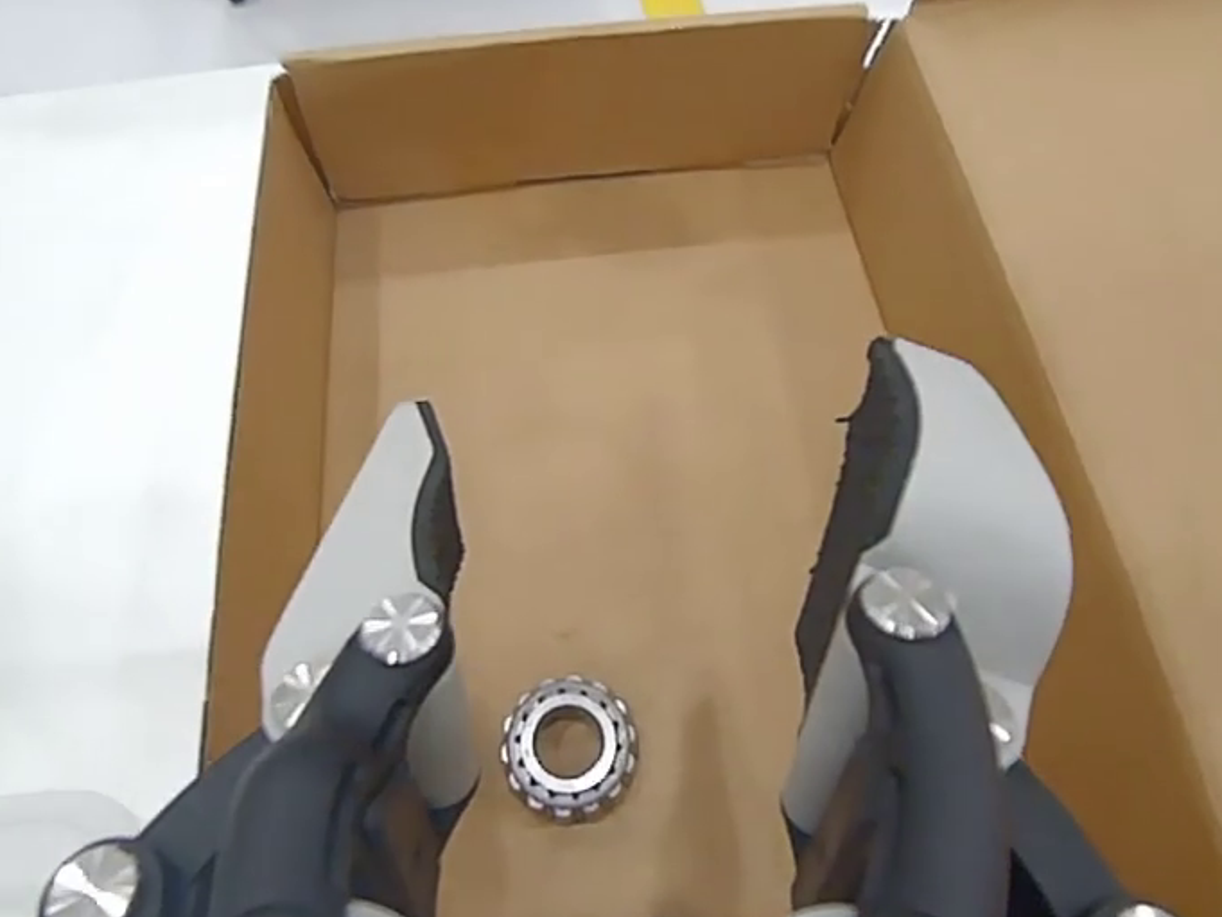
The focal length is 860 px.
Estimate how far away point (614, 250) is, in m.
0.32
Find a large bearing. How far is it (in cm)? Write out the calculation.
Pixel: (564, 797)
Edges: (521, 698), (620, 797)
Size in pixels = sqrt((620 - 521)^2 + (797 - 698)^2) = 140 px
Actual size ≈ 3.7 cm
Depth = focal length * actual size / size in pixels = 860 * 3.7 / 140 = 22.7 cm
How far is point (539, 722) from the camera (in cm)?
22.9
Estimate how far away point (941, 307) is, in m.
0.27
